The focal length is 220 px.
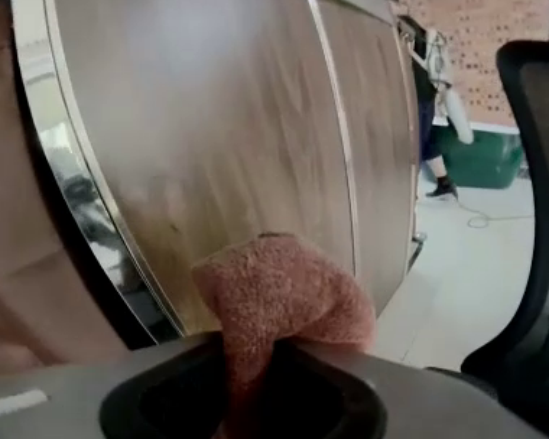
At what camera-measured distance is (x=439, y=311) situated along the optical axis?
815 millimetres

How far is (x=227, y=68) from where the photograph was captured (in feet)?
0.65

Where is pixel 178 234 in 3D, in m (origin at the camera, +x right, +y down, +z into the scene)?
(-0.092, 0.015, 0.197)

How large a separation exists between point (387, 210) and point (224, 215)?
47.2cm

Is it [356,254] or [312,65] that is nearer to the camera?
[312,65]

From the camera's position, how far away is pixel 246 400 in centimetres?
8.3

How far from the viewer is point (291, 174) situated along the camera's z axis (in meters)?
0.29

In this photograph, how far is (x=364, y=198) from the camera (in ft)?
1.46

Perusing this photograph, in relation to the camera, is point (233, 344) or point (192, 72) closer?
point (233, 344)

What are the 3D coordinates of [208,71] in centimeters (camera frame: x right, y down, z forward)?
(-6.2, -14.7, 18.5)

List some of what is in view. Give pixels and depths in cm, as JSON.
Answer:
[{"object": "wood-grain panel", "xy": [207, 142], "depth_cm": 20.0}, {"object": "chrome strip", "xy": [74, 198], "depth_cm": 12.8}]

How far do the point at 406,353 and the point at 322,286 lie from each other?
0.91m

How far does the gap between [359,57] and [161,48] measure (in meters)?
0.37

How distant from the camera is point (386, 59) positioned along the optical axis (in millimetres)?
431

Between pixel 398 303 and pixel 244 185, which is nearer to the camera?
pixel 244 185

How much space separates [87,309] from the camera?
170mm

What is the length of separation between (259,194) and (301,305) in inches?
7.13

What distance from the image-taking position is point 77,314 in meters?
0.16
